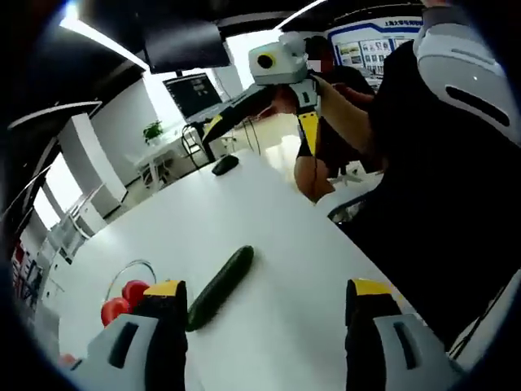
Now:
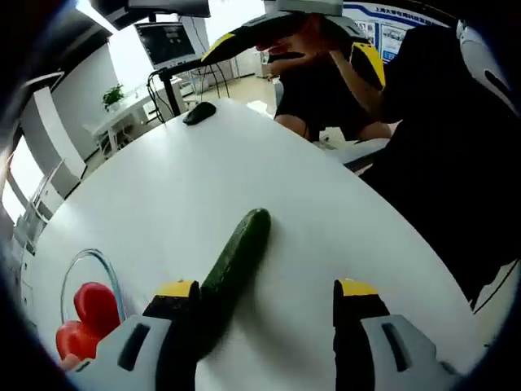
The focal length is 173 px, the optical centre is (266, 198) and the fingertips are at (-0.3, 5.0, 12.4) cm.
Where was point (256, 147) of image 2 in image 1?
[261, 197]
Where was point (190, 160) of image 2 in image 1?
[214, 205]
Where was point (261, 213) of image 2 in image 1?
[248, 248]
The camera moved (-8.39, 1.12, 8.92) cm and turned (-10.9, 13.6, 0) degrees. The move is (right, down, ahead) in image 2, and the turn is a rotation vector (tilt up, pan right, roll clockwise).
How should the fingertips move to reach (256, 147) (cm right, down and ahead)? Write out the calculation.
Same point in image 1: (261, 197)
Lens distortion: small
Without the rotation = (261, 197) rotated by (10.9, -13.6, 0) degrees = (218, 163)
Disparity in x = 218 - 256 = -38 px
Pixels from centre = 218 - 266 = -48 px
Depth = (focal length * move right - pixels from centre * move ahead) / disparity = (173 * (-8.39) - (-48) * 8.92) / (-38) = (-1451.47 - (-428.16)) / (-38) = -1023.31 / (-38) = 26.9 cm
Right of the camera ~ -1.6 cm
Down from the camera ~ -8.2 cm
Offset = (right, down, depth) - fingertips = (-1.6, -8.2, 26.9) - (-0.3, 5.0, 12.4) = (-1.3, -13.2, 14.5) cm
Would the fingertips close on that exact spot? no
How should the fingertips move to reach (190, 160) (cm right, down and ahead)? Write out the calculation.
Same point in image 1: (214, 205)
Lens distortion: too large to triangulate
Depth by eye ~ 27.7 cm
Right of the camera ~ -13.4 cm
Down from the camera ~ -6.7 cm
Offset = (right, down, depth) - fingertips = (-13.4, -6.7, 27.7) - (-0.3, 5.0, 12.4) = (-13.1, -11.7, 15.3) cm
Would the fingertips close on that exact spot? no
